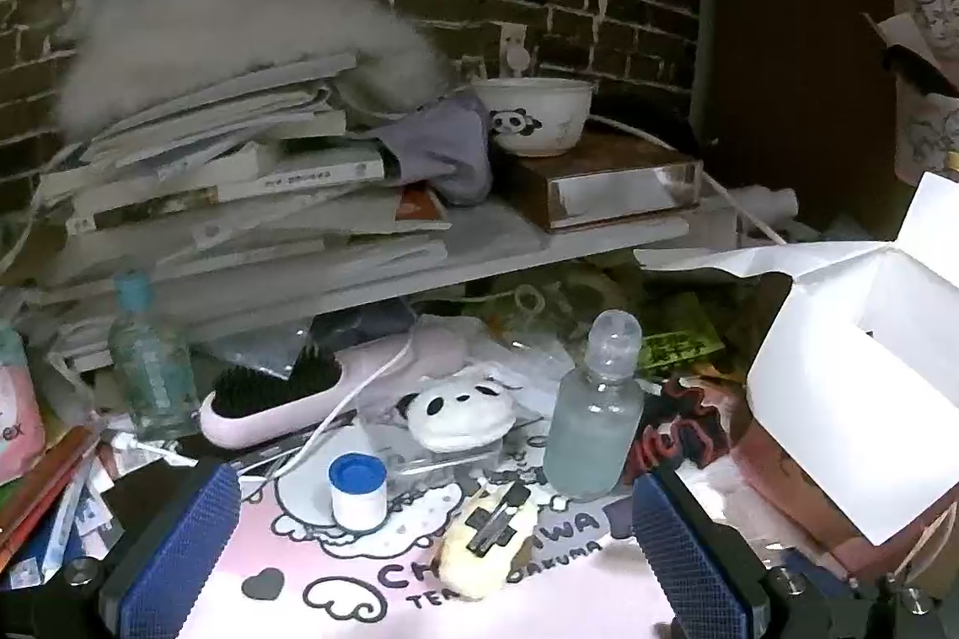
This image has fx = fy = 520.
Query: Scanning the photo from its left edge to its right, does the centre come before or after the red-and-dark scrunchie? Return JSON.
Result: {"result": "before"}
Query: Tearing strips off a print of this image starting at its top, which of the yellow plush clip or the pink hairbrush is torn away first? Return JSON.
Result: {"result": "the pink hairbrush"}
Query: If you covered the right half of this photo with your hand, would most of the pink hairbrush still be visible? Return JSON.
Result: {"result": "yes"}
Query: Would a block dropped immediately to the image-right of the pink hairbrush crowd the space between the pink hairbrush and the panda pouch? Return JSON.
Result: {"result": "yes"}
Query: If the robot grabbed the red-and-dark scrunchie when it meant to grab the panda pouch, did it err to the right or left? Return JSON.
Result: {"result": "right"}
